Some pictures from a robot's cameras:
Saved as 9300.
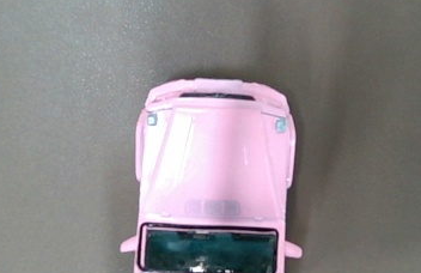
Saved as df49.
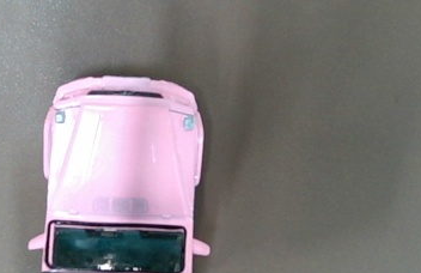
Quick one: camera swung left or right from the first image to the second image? right
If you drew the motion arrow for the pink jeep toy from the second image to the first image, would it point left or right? right
